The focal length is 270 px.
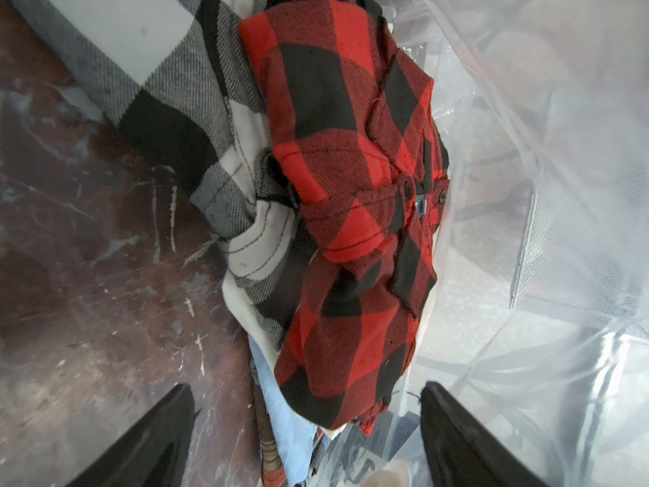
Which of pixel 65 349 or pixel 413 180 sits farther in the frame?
pixel 413 180

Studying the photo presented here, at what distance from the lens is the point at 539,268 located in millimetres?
525

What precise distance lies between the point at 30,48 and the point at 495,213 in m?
0.698

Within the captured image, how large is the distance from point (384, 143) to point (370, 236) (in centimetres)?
5.4

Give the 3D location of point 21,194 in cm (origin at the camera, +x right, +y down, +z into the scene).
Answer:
(-10.4, -1.6, 8.6)

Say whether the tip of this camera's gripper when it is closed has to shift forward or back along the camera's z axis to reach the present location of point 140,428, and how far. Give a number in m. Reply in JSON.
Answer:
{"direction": "back", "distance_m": 0.026}

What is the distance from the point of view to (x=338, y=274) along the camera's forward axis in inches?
5.17

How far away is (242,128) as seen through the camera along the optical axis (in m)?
0.122

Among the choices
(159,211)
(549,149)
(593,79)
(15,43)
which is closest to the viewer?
(15,43)

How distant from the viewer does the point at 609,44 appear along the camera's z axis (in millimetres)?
496

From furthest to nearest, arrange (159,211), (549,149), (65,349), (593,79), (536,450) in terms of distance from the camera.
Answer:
(536,450), (593,79), (549,149), (159,211), (65,349)

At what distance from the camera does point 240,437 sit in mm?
206

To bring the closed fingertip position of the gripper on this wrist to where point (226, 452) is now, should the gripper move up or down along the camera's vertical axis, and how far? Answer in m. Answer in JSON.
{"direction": "down", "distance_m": 0.092}

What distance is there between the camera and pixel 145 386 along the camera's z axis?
13.4cm

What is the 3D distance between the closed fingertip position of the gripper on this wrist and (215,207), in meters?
0.076

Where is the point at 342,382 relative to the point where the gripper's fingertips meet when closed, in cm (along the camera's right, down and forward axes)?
(1.5, 1.5, 4.2)

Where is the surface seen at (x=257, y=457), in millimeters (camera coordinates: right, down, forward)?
(-58, 171, 230)

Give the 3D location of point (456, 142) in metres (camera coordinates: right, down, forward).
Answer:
(0.289, -0.210, 0.623)

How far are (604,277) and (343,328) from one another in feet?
2.013

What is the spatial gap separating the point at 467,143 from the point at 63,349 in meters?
0.700

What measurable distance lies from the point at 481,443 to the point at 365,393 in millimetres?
92

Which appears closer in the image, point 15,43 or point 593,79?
point 15,43

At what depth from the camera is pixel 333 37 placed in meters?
0.130

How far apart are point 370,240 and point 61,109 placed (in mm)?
129

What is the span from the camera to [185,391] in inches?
3.44

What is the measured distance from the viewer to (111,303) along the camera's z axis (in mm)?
115

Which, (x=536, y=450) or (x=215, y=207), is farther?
(x=536, y=450)
